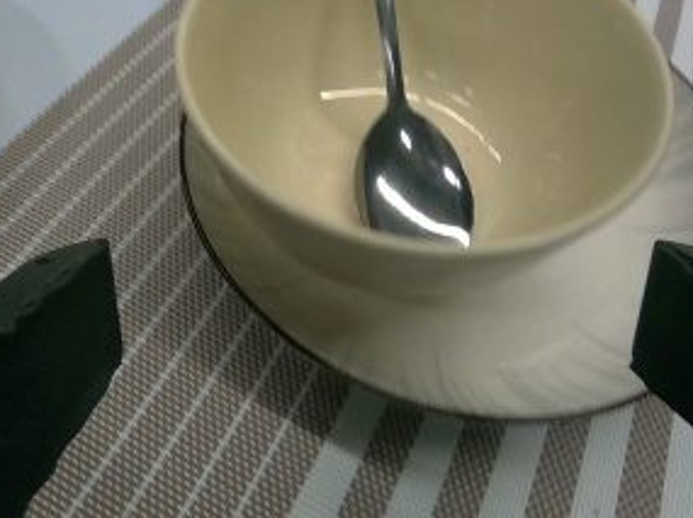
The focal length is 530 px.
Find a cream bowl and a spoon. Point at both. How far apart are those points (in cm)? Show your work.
Cream bowl: pixel (538, 64), depth ≈ 16.7 cm
Spoon: pixel (417, 203), depth ≈ 15.1 cm
Offset in the image plane ≈ 6.1 cm
Depth offset = 16.7 - 15.1 = 1.6 cm
Straight-line distance = √(offset in the image plane² + depth offset²) = √(6.1² + 1.6²) = 6.3 cm
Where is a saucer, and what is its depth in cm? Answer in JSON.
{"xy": [511, 351], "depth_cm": 15.7}
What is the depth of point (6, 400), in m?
0.060
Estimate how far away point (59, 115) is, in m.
0.204
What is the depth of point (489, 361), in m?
0.153
